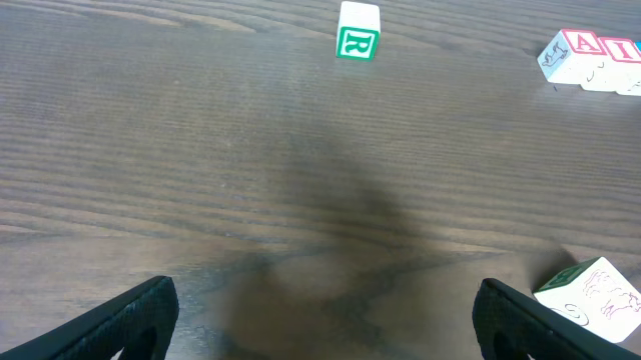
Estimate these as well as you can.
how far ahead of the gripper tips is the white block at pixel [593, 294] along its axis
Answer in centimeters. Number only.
4.7

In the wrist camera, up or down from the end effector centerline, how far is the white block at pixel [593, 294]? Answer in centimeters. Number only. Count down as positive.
+4.8

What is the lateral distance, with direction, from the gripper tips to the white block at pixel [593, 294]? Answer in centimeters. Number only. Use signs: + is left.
-13.4

